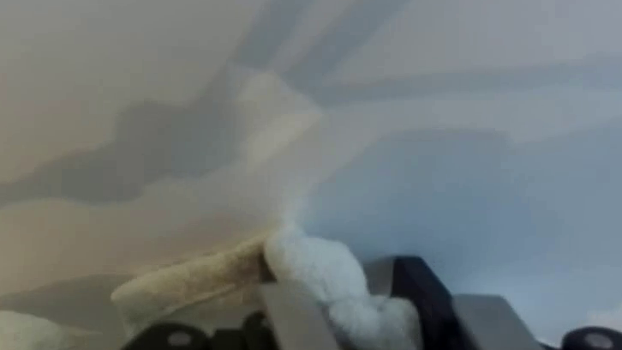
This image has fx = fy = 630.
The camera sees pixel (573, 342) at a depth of 5 inches.
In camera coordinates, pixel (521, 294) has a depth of 7 inches.
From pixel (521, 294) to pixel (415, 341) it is 2 inches.
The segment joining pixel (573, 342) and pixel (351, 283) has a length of 2 inches.
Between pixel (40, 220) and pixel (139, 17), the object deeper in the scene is pixel (40, 220).
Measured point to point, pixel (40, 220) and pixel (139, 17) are 3 inches apart.
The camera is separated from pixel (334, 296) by 6 inches.
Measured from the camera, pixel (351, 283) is 6 inches away.
